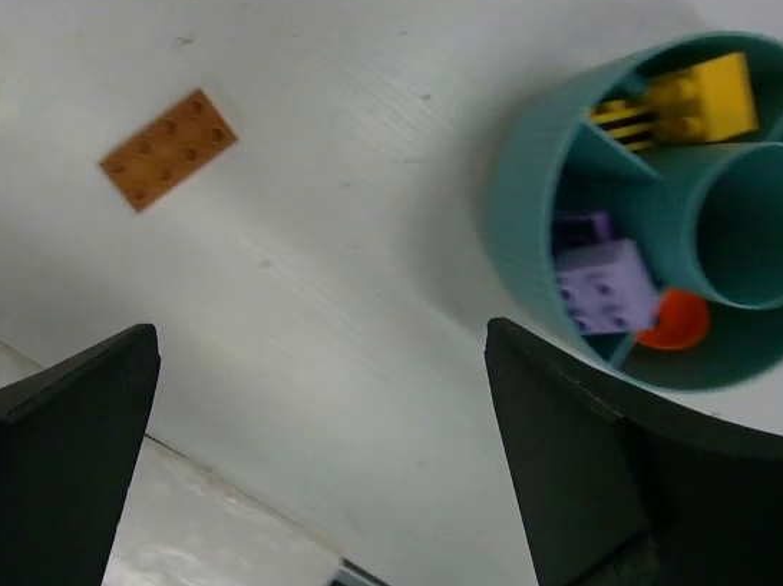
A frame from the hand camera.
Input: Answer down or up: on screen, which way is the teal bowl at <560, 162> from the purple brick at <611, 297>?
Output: up
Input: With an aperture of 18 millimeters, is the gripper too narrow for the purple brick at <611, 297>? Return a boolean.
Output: true
